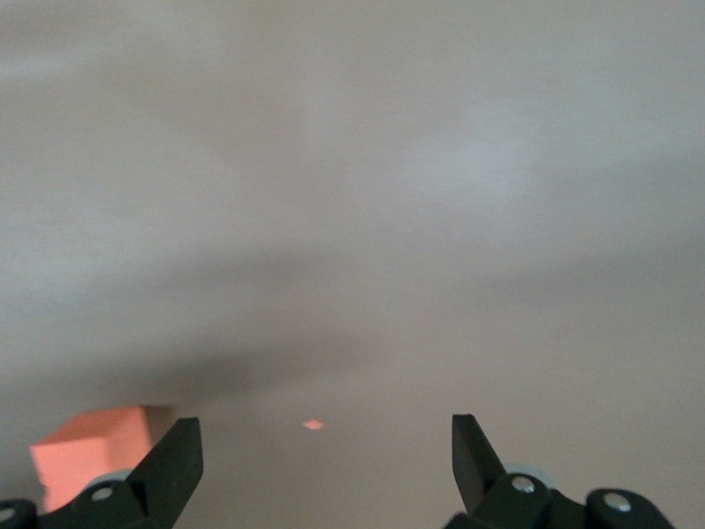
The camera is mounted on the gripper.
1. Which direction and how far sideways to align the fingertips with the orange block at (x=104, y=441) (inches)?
left 7.1 in
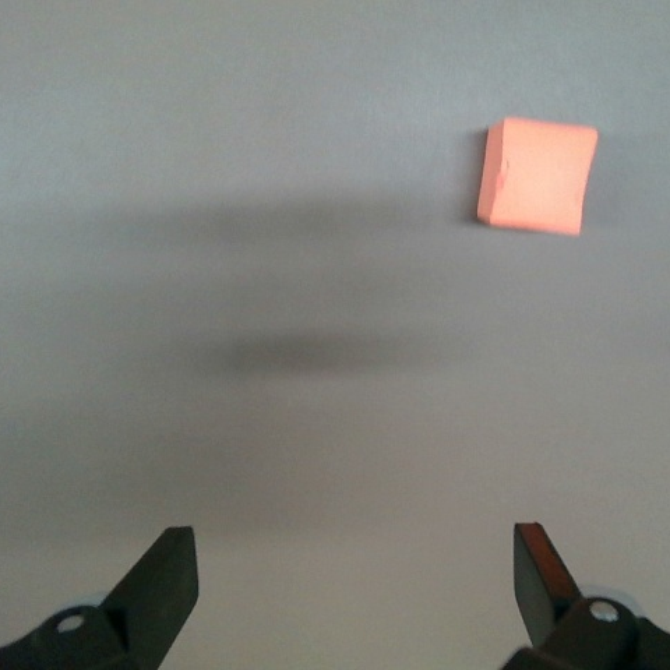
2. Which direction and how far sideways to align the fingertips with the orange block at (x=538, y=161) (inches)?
right 4.2 in
